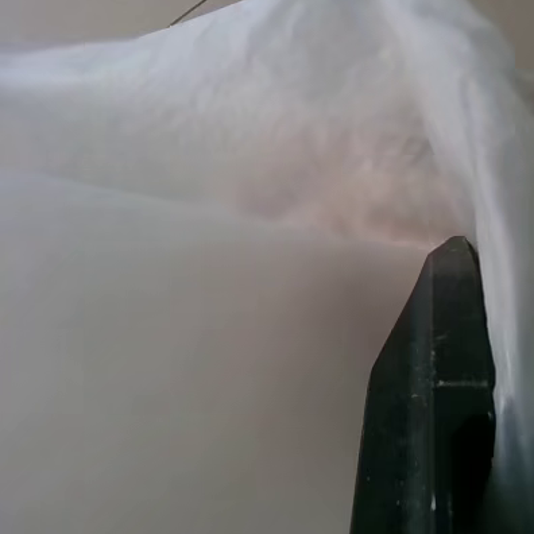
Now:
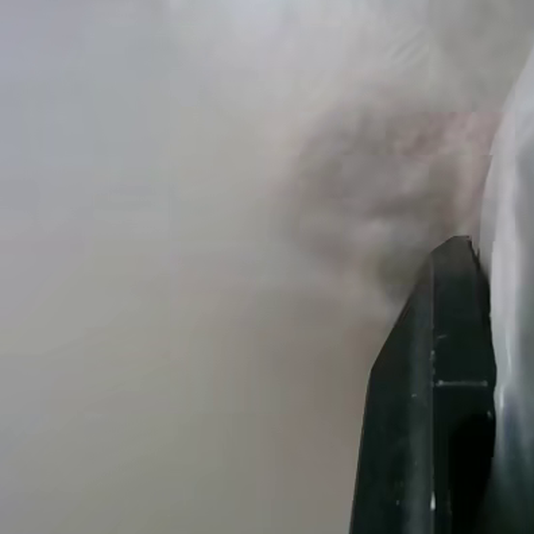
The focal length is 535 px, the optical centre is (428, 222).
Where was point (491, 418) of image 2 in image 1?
on the gripper
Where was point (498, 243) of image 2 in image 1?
moved
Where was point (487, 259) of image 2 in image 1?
moved
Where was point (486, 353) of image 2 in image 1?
on the gripper
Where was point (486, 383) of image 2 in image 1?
on the gripper
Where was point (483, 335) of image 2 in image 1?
on the gripper
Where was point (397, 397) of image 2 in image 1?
on the gripper
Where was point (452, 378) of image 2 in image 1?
on the gripper
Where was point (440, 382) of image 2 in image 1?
on the gripper
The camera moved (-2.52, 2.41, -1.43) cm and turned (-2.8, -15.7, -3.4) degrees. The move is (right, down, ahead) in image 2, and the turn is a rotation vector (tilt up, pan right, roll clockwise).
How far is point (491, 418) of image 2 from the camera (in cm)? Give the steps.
Same point in image 1: it moves with the camera, so can't triangulate
Estimated depth ≈ 6.0 cm
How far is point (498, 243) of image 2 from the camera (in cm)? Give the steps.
Same point in image 1: it moved, so can't triangulate
Estimated depth ≈ 7.1 cm
